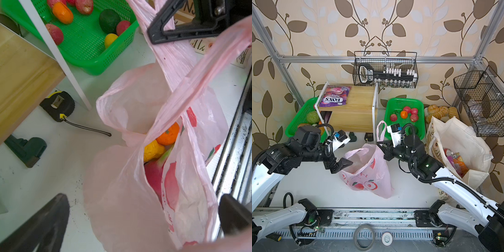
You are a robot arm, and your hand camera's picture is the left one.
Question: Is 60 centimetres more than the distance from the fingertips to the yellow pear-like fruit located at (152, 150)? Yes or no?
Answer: Yes

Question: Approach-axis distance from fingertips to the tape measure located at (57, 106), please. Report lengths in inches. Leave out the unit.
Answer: 12.0

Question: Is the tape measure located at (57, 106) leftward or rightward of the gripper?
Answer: left

